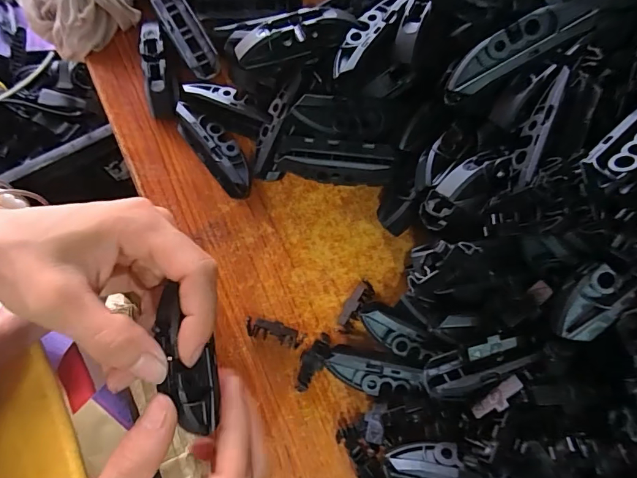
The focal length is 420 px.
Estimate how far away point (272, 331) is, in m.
0.246
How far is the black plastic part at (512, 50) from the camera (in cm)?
20.5
